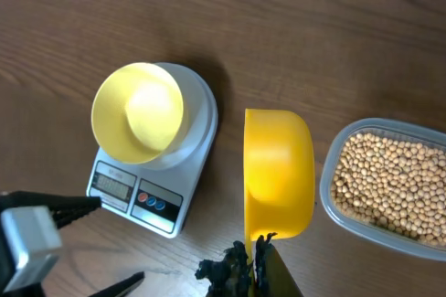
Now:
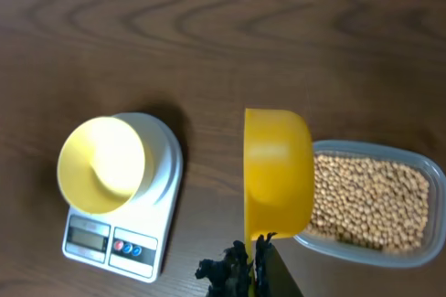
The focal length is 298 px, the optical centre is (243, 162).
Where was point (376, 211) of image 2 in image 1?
[420, 200]
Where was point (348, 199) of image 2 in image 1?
[390, 183]
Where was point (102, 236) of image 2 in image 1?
[127, 185]
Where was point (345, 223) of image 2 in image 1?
[382, 207]
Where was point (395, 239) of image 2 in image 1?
[435, 231]
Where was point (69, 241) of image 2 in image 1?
[93, 186]
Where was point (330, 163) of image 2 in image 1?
[376, 143]
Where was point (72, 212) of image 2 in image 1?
[100, 156]
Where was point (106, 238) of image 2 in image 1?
[131, 188]
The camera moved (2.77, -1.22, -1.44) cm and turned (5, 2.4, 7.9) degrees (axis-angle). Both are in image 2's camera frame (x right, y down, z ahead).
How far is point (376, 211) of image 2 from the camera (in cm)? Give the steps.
Match in image 1: (420, 200)
Lens distortion: small
With the camera's turn undone = (420, 200) rotated by (-5, -2.4, -7.9) degrees = (411, 202)
Shift in x = 411 - 376 = 35 px
Pixels from centre = 411 - 243 = 168 px
Depth = (focal length · move right - pixels from centre · move ahead) / shift = (298 · 2.77 - 168 · (-1.44)) / 35 = (825.46 - (-241.92)) / 35 = 1067.38 / 35 = 30.5 cm
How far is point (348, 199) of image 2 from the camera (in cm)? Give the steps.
Match in image 1: (390, 183)
Lens distortion: small
With the camera's turn undone = (390, 183) rotated by (-5, -2.4, -7.9) degrees = (379, 189)
Shift in x = 379 - 348 = 31 px
Pixels from centre = 379 - 243 = 136 px
Depth = (focal length · move right - pixels from centre · move ahead) / shift = (298 · 2.77 - 136 · (-1.44)) / 31 = (825.46 - (-195.84)) / 31 = 1021.3 / 31 = 32.9 cm
